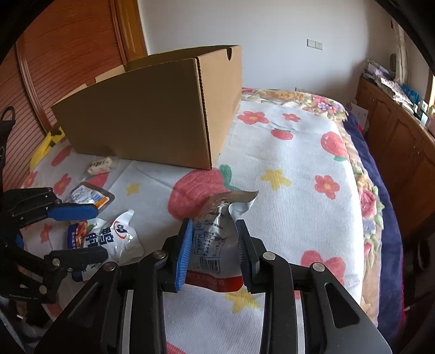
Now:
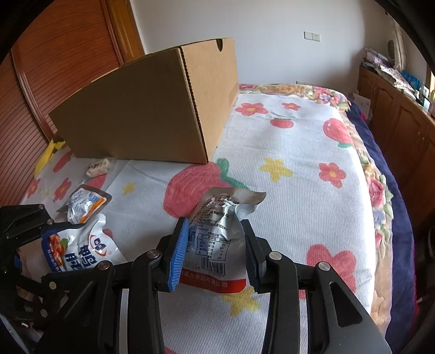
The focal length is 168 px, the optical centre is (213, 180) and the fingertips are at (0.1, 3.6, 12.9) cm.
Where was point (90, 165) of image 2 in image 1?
[92, 163]
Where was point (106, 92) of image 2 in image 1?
[116, 92]
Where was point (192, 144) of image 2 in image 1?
[197, 150]
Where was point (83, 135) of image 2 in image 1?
[86, 131]
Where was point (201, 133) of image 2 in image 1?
[208, 140]
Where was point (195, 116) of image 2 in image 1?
[204, 125]
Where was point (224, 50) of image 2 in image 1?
[233, 58]
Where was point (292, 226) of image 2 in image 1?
[289, 233]
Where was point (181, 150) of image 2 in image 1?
[186, 156]
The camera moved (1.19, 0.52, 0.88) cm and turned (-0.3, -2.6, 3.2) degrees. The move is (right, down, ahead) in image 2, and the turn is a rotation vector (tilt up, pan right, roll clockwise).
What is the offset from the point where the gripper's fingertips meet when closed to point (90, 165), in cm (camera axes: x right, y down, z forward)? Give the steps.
Same point in image 1: (92, 163)
Lens distortion: too large to triangulate
Estimated depth ≈ 20.4 cm
Right of the camera ≈ -18.6 cm
Down from the camera ≈ -2.2 cm
From the fingertips = (right, down, depth) − fingertips = (-18.6, -2.2, 20.4) − (0.1, 3.6, 12.9) = (-18.7, -5.8, 7.5) cm
If I closed now, would that point be between the fingertips? no
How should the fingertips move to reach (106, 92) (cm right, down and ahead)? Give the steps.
Same point in image 1: (116, 92)
Lens distortion: too large to triangulate
Estimated depth ≈ 12.8 cm
Right of the camera ≈ -10.8 cm
Down from the camera ≈ -8.9 cm
From the fingertips = (right, down, depth) − fingertips = (-10.8, -8.9, 12.8) − (0.1, 3.6, 12.9) = (-10.9, -12.5, -0.1) cm
If I closed now, would that point be between the fingertips? no
